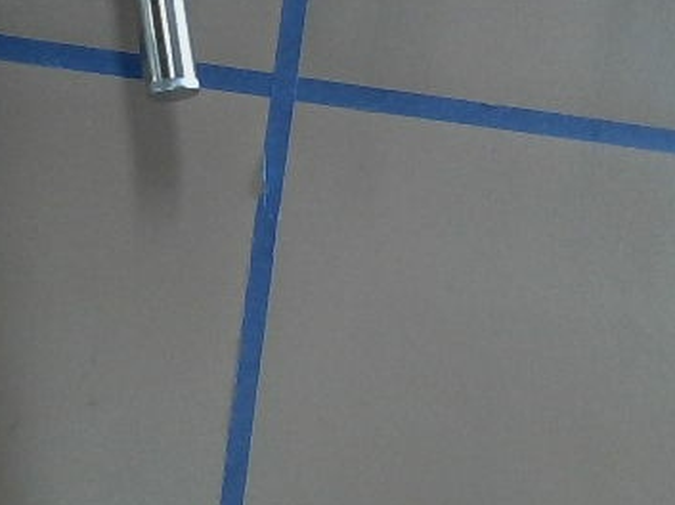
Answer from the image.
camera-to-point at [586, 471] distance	40.5 centimetres
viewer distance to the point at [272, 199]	36.7 centimetres
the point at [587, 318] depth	40.0 centimetres
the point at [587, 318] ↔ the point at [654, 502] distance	9.1 centimetres
